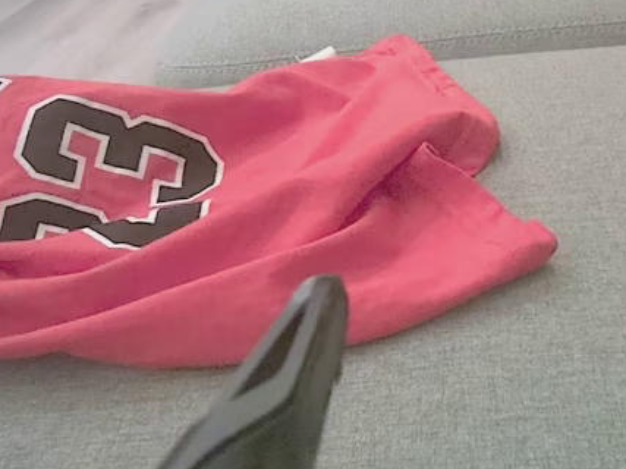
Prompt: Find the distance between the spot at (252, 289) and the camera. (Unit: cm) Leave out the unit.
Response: 23.9

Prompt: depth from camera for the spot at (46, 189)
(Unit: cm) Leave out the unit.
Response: 31.5

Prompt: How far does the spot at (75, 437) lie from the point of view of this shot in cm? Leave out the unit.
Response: 23.9

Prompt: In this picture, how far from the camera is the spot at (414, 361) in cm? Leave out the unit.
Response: 22.9

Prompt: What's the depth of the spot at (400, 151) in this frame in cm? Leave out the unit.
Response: 28.3

